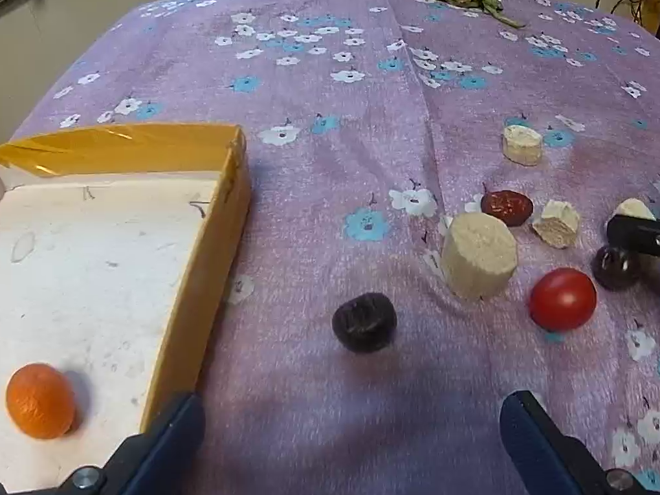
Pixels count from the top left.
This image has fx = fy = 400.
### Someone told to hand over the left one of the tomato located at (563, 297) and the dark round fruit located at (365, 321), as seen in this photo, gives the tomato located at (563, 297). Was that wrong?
Yes

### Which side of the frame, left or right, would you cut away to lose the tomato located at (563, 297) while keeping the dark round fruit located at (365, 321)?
Right

